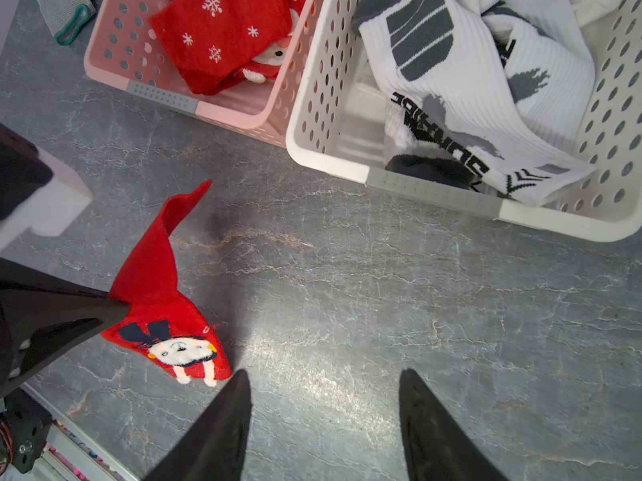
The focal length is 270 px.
Robot, how far up or down in your own frame do you need to shift to line up with the white basket at <323, 160>?
(A) 4.7 centimetres up
(B) 4.7 centimetres down
Answer:
A
